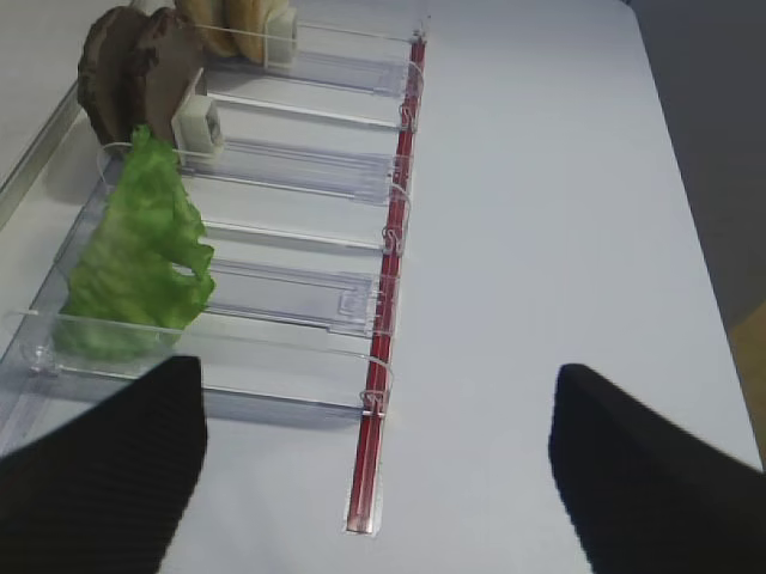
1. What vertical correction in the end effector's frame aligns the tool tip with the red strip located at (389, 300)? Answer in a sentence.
It's 7.4 centimeters down in the gripper's frame.
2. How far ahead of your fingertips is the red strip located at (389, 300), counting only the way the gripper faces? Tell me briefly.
Roughly 20.3 centimeters ahead of the tips.
